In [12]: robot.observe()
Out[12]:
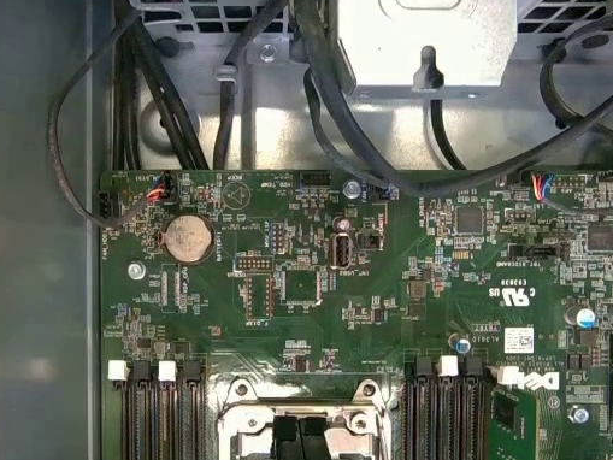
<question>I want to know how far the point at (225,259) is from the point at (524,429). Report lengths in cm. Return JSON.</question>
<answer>{"result_cm": 13.6}</answer>
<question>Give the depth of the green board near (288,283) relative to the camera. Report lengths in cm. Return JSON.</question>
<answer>{"result_cm": 20.9}</answer>
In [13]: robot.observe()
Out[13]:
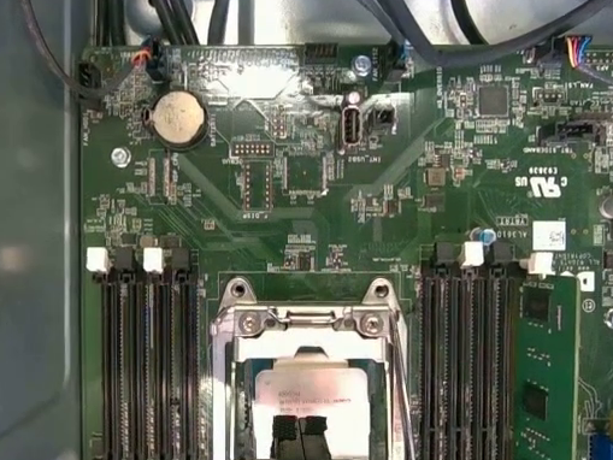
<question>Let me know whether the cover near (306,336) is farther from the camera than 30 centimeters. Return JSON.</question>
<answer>{"result": false}</answer>
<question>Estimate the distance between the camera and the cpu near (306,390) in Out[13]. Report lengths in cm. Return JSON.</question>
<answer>{"result_cm": 17.8}</answer>
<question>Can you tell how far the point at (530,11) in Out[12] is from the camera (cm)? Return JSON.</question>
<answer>{"result_cm": 20.5}</answer>
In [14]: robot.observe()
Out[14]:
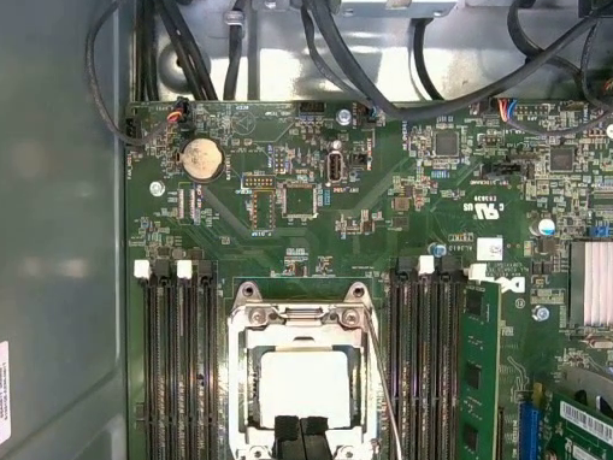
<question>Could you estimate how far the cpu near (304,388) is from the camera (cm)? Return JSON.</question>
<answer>{"result_cm": 23.3}</answer>
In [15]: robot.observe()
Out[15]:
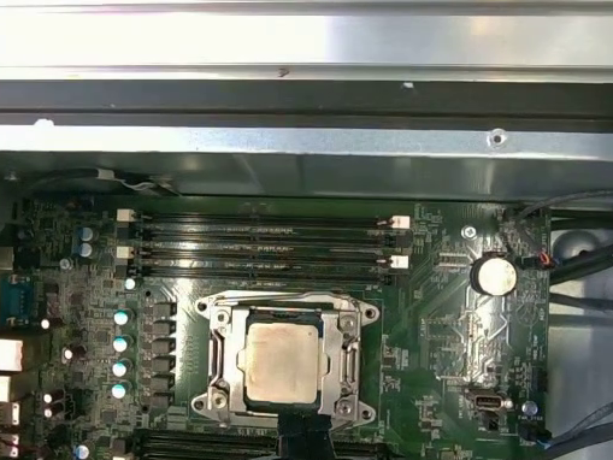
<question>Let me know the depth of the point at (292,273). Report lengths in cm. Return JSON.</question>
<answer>{"result_cm": 26.6}</answer>
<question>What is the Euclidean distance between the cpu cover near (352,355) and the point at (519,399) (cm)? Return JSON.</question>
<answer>{"result_cm": 9.5}</answer>
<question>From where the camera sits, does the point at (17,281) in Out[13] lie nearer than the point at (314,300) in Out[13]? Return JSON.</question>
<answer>{"result": true}</answer>
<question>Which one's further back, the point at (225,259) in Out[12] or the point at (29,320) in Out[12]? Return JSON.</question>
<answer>{"result": "point at (225,259) in Out[12]"}</answer>
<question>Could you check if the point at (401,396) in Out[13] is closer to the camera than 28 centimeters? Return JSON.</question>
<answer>{"result": true}</answer>
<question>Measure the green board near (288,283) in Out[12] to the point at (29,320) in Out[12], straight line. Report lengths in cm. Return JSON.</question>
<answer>{"result_cm": 10.3}</answer>
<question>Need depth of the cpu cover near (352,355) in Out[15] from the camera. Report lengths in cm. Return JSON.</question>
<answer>{"result_cm": 25.9}</answer>
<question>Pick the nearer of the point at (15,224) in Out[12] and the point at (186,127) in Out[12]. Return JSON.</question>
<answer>{"result": "point at (15,224) in Out[12]"}</answer>
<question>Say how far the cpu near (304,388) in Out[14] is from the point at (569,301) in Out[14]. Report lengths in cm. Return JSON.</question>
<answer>{"result_cm": 14.2}</answer>
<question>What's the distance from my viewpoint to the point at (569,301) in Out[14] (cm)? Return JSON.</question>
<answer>{"result_cm": 25.0}</answer>
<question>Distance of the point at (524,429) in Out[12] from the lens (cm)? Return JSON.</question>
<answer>{"result_cm": 18.4}</answer>
